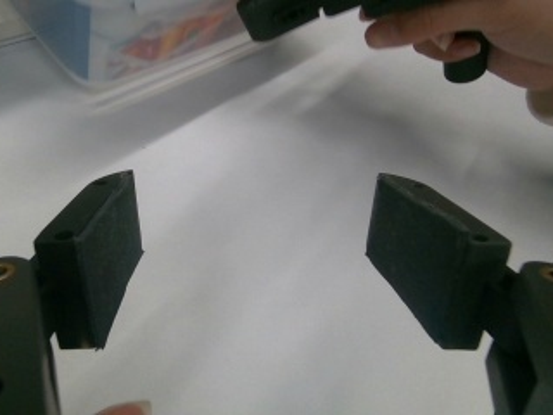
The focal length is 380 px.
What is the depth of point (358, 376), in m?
0.17
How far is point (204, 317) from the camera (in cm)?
16.3
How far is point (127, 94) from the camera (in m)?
0.22
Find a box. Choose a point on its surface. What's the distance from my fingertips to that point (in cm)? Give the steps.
Where the fingertips would meet: pixel (246, 191), depth ≈ 10.8 cm
Box: pixel (121, 42), depth ≈ 19.7 cm
Forward = object depth - fingertip depth = 19.7 - 10.8 = 8.9 cm
Right of the fingertips ≈ -6.2 cm
Down from the fingertips ≈ -8.2 cm
Total distance = sqrt(forward^2 + right^2 + down^2) = sqrt(8.9^2 + (-6.2)^2 + (-8.2)^2) = 13.6 cm
